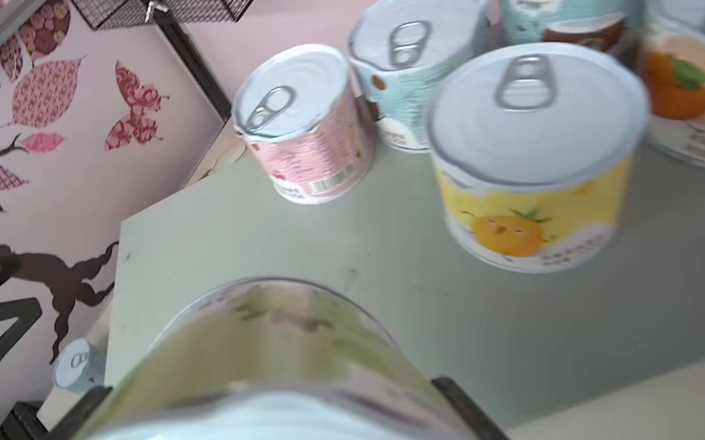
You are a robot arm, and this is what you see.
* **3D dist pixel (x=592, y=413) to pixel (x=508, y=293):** 0.047 m
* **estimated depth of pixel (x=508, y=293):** 0.203 m
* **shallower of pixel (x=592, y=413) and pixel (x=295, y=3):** Pixel (x=592, y=413)
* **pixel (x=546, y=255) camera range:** 0.193 m
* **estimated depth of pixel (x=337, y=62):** 0.227 m
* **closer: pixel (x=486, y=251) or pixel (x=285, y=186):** Pixel (x=486, y=251)
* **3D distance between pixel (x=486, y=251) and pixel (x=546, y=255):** 0.023 m
